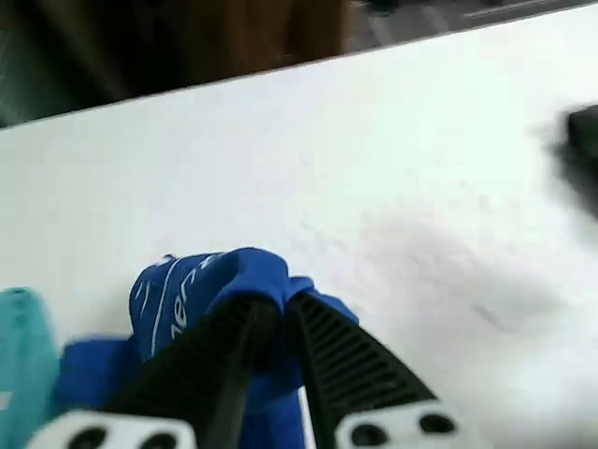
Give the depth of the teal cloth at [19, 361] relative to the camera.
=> ~32.5 cm.
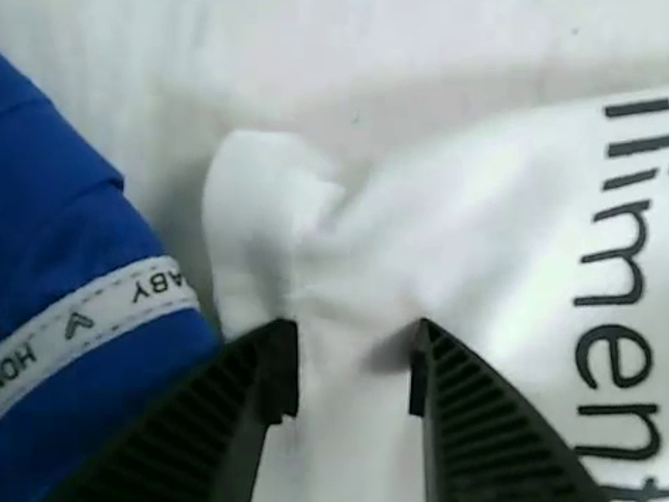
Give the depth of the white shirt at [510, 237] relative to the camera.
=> ~13.5 cm.
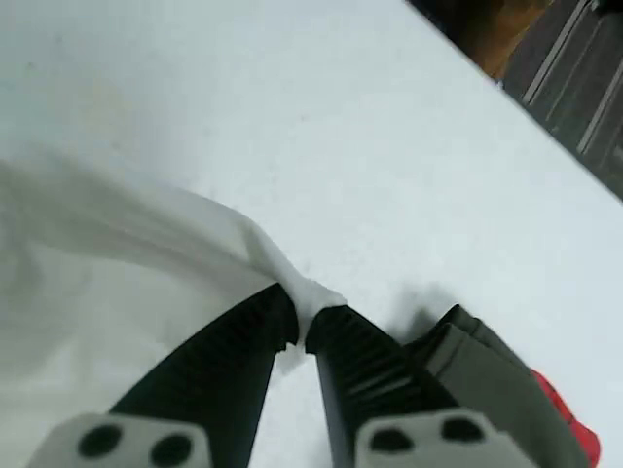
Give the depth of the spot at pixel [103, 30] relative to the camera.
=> ~31.4 cm.
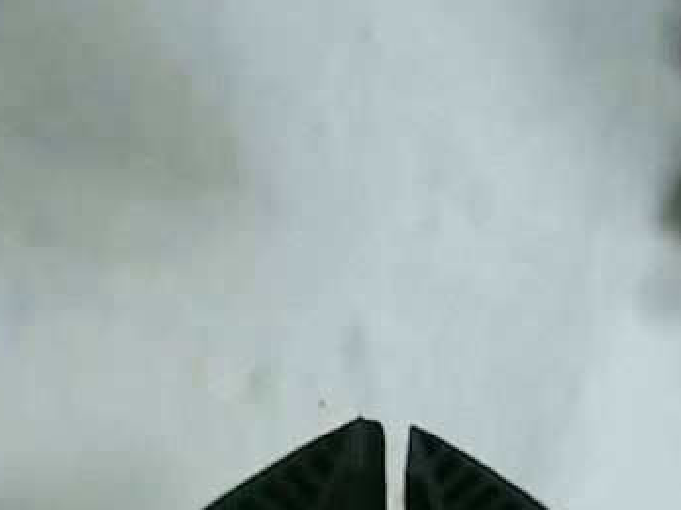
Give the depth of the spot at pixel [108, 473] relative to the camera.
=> ~19.1 cm.
